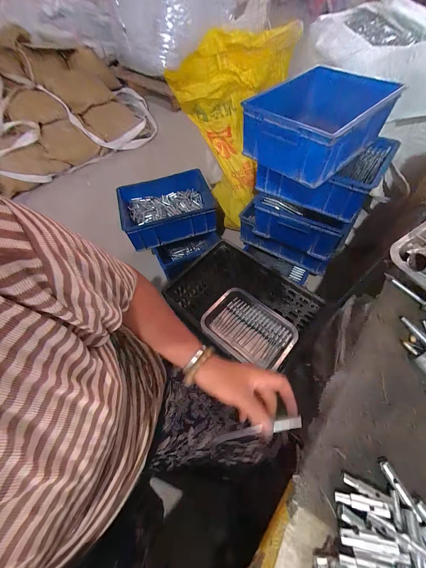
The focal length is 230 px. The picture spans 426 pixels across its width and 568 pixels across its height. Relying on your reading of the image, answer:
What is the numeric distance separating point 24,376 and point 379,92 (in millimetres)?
918

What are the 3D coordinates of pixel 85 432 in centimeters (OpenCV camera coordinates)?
(-14.2, 16.5, 25.5)

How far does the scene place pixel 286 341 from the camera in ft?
2.191

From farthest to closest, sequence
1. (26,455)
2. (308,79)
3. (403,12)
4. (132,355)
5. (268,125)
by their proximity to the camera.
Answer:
(403,12)
(308,79)
(268,125)
(132,355)
(26,455)

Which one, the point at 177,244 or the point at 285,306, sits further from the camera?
the point at 177,244

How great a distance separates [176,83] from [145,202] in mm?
497

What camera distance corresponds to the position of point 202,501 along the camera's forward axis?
0.707 metres

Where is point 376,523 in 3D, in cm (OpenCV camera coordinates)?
(17.2, 24.9, 23.8)

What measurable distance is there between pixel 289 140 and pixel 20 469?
0.682 metres

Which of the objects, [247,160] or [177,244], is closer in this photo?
[247,160]

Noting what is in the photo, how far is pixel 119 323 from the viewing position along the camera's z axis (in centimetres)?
31.0

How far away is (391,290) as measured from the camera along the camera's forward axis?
0.387 metres

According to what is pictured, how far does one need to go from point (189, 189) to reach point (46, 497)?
1164 mm

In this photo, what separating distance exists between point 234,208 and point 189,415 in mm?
1093

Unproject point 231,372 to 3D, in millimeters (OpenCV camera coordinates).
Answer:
(29, 132, 338)

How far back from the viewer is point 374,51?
2.182 ft

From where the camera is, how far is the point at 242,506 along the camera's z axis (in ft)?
2.240

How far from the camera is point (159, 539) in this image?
650mm

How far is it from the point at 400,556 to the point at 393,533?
1.9cm

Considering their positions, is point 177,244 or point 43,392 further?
point 177,244

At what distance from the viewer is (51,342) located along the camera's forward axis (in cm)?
21.7

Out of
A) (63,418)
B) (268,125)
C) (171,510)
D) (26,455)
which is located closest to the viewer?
(26,455)

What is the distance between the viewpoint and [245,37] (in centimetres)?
68.3
